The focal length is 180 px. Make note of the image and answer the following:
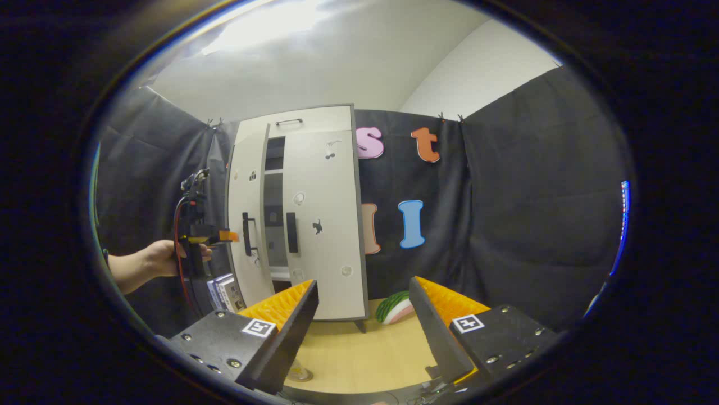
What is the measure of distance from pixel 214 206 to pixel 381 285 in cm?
115.4

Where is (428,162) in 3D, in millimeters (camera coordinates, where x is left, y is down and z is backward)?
(-424, -313, -1040)

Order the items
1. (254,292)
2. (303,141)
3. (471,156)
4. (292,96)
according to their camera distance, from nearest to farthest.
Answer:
1. (254,292)
2. (303,141)
3. (471,156)
4. (292,96)

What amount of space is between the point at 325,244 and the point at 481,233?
0.94 metres

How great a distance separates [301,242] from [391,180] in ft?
2.08

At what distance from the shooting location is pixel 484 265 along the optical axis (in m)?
0.88

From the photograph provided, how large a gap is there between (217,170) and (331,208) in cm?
86.9

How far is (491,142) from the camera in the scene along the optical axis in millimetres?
859

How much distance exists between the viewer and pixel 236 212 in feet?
1.77

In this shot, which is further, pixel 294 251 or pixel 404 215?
pixel 404 215

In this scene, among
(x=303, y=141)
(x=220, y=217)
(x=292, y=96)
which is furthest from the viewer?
(x=292, y=96)

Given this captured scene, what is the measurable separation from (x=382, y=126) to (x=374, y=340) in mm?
1294

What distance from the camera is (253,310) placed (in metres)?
0.08

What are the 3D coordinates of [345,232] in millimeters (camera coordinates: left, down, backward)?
(52, 100, -615)

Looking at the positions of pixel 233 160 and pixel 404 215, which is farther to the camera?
pixel 404 215

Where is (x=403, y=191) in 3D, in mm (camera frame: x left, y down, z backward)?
(-247, -97, -1004)

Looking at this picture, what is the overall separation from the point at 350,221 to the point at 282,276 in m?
0.37

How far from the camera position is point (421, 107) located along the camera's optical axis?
1.69 metres

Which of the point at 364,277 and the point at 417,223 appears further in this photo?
the point at 417,223

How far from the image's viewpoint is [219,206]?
849 millimetres

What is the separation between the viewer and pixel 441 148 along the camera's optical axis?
106.5 cm

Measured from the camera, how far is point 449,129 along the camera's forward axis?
3.573 feet

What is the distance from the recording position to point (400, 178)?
39.67 inches
